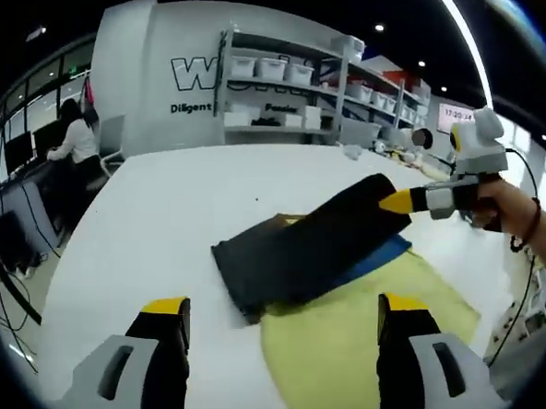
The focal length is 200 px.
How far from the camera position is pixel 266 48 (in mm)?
1971

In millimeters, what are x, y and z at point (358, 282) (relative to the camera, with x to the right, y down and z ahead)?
(132, 121, 266)

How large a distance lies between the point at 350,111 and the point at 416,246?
135.07 inches

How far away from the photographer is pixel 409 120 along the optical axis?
2988mm

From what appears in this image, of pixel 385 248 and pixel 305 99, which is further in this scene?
pixel 305 99

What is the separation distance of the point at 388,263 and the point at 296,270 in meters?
0.197

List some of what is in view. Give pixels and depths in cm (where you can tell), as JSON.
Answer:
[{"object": "big white desk", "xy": [136, 229], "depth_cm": 32.6}, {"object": "person", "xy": [74, 142]}, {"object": "pale yellow template", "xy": [356, 344], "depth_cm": 17.6}]

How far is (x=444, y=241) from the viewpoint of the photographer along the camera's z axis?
1.209 feet

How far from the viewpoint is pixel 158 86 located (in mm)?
1761

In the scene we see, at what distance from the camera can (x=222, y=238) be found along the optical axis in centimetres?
33.9

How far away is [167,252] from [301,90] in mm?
3026

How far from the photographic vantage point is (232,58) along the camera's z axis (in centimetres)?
158.2

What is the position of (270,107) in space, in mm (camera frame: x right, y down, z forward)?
(-39, -1396, 2566)

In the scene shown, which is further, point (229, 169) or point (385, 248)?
point (229, 169)

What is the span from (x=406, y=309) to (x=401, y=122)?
432.8 centimetres

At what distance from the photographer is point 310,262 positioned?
23.5cm

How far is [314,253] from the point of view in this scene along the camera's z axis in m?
0.237

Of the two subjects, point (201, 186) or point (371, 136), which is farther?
point (371, 136)
